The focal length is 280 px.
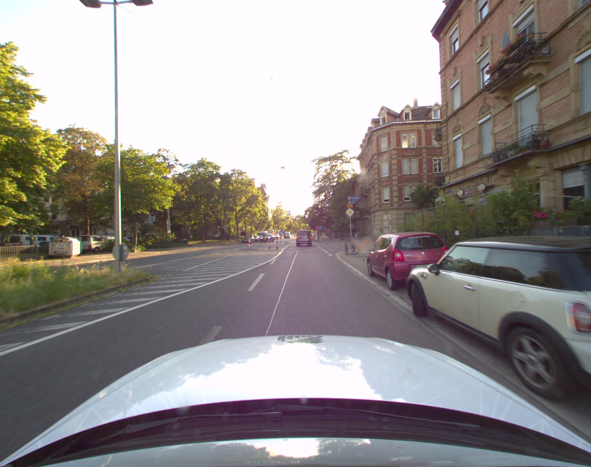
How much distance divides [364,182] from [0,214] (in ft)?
152

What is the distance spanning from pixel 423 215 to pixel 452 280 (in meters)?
13.7

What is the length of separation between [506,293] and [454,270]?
1110mm

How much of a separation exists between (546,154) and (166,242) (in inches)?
1664

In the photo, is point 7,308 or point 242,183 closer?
point 7,308

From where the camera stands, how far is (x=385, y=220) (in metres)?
38.1

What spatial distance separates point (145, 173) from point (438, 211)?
27699 millimetres

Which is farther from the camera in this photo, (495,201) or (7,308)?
(495,201)

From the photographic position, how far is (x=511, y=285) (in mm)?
2921

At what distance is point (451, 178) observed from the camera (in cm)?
1908

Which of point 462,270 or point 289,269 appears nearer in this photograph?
point 462,270

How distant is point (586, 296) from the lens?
2362 millimetres

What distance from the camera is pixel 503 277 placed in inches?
123

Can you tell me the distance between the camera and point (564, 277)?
251 centimetres

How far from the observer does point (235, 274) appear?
1018cm

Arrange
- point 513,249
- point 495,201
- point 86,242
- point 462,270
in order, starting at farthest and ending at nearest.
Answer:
point 86,242, point 495,201, point 462,270, point 513,249

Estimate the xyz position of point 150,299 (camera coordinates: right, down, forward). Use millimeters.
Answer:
(-3292, 1475, 6309)

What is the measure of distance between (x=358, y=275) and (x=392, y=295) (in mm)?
3026

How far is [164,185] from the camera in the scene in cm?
3013

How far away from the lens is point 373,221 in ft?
137

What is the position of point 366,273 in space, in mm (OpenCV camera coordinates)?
(2578, 1429, 10064)

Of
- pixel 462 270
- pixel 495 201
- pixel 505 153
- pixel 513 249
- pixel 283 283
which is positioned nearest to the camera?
pixel 513 249

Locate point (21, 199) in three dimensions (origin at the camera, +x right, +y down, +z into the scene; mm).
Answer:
(-17546, -2139, 17770)
